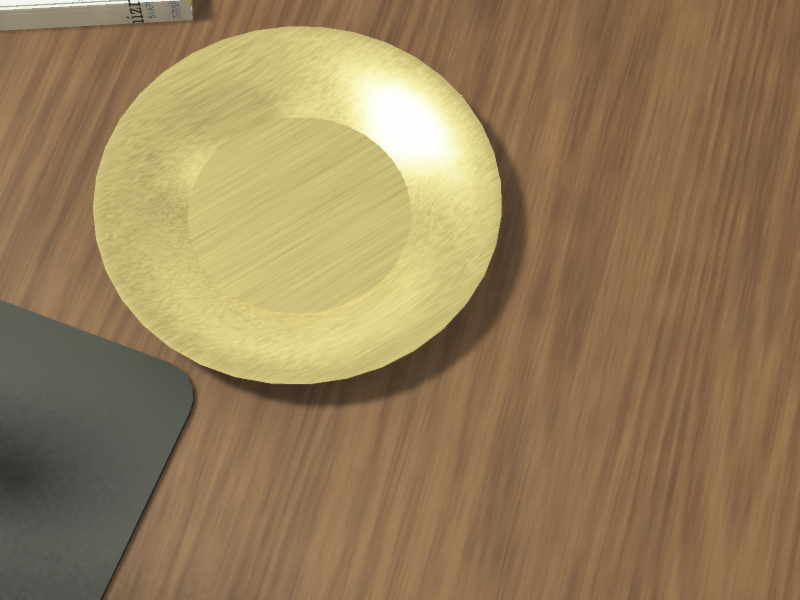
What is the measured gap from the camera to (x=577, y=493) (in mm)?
530

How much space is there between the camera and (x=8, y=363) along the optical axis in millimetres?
544

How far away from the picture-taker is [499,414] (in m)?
0.542

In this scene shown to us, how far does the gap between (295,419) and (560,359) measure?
94mm

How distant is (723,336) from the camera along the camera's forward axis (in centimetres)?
55.6

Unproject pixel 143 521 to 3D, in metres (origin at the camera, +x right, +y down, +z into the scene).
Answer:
(-0.084, 0.073, 0.523)

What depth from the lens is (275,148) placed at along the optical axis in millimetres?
580

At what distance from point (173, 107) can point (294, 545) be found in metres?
0.167

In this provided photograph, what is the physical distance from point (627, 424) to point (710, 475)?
0.032 metres

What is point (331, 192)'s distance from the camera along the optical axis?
0.573m

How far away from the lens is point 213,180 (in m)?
0.574

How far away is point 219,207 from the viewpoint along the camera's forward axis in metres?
0.569

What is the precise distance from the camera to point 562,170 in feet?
1.913

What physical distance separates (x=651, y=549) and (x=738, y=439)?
5.0 cm

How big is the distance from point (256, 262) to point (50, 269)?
73mm

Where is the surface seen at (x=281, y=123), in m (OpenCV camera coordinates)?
(-0.044, -0.065, 0.585)

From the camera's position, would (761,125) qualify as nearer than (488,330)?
No

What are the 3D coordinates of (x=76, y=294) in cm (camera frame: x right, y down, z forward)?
(-11.4, -0.2, 55.8)

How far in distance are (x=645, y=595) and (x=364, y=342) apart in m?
0.125
